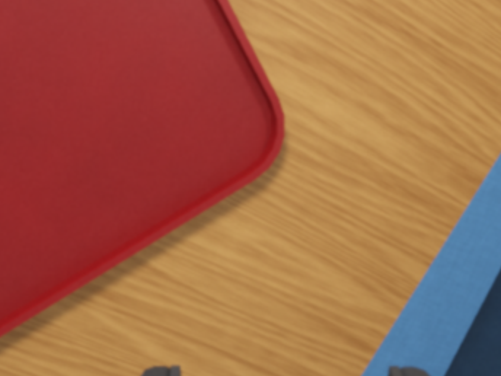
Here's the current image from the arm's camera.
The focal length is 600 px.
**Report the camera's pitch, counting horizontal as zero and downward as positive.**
67 degrees

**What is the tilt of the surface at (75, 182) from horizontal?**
0 degrees

